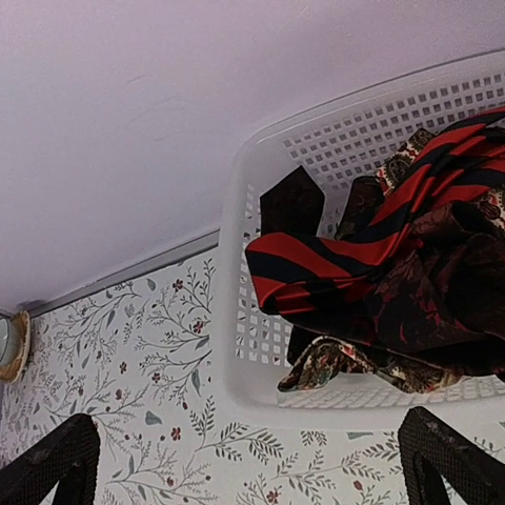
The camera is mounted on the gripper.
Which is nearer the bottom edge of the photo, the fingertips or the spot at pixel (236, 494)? The spot at pixel (236, 494)
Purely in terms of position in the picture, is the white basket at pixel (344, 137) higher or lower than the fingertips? Higher
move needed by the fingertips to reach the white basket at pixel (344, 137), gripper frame Right: 8.8 centimeters, up: 5.0 centimeters, forward: 25.0 centimeters
